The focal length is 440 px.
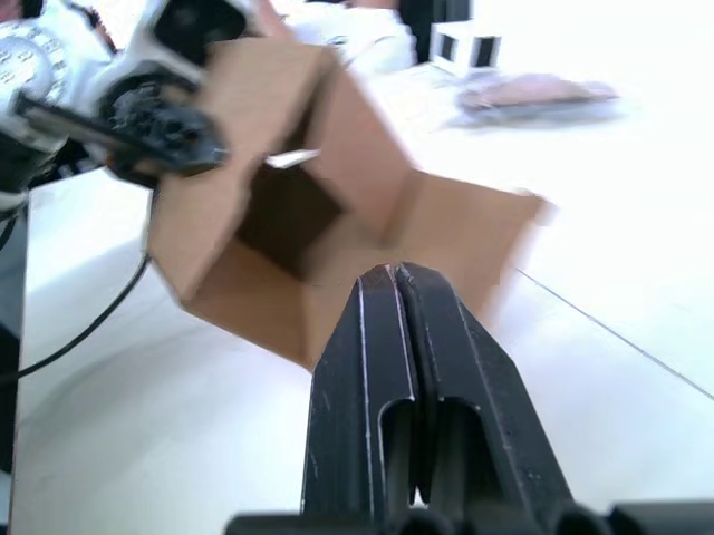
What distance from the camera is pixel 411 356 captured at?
65mm

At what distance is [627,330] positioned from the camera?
304mm

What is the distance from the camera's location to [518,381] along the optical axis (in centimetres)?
6.5

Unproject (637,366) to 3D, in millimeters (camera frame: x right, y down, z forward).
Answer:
(182, 65, 279)

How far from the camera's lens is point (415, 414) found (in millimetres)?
60

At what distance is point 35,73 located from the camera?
222 millimetres

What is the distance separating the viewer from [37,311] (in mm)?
405

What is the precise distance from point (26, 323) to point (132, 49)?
1.028 ft

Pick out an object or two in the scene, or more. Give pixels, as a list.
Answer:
- box (286, 213)

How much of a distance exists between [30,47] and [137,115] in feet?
0.305

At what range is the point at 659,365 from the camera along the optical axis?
27.9cm

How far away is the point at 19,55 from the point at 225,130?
142 millimetres

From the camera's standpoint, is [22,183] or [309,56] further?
[22,183]

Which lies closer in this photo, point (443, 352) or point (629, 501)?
point (443, 352)

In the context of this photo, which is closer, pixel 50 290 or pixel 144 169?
pixel 144 169

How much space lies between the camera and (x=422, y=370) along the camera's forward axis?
63 millimetres

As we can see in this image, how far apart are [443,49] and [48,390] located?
2.631 feet

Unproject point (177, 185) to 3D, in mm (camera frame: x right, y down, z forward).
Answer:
(-72, -32, 178)
